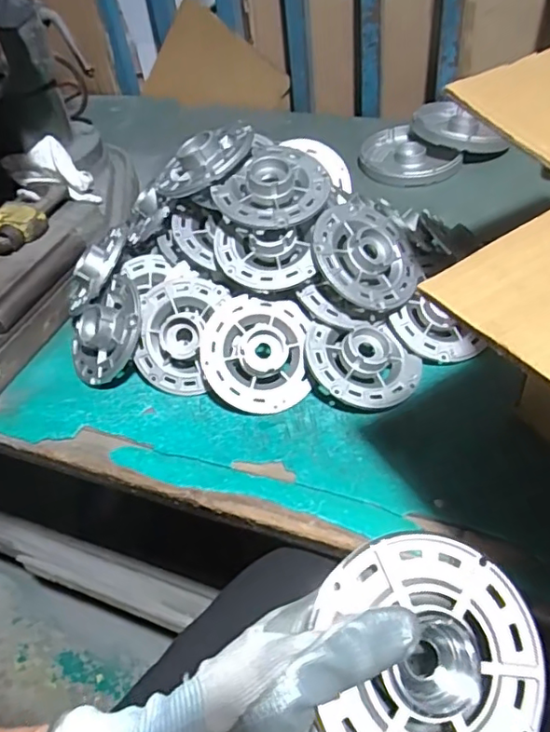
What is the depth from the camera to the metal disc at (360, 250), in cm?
54.4
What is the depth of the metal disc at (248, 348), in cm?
53.0
